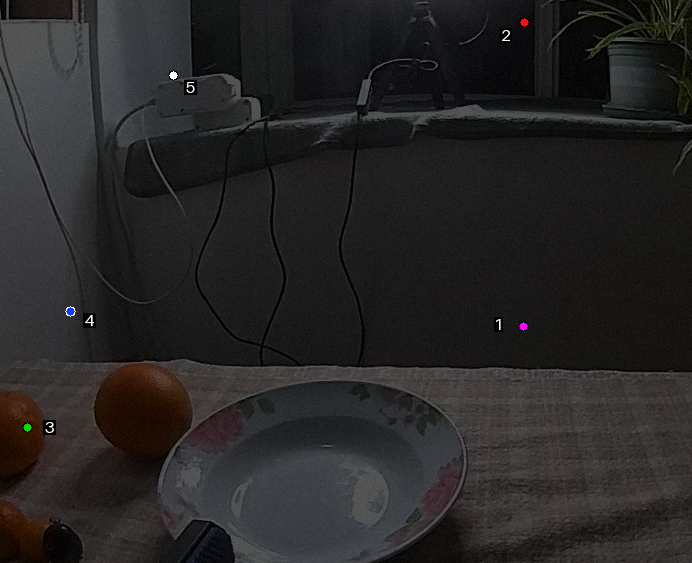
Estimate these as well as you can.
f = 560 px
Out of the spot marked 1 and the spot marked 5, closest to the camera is the spot marked 1.
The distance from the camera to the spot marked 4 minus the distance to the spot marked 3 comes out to 34.9cm.
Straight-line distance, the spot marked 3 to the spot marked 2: 138.4cm.
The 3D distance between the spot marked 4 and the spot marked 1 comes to 62.7cm.
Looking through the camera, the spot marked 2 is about 129.6cm away.
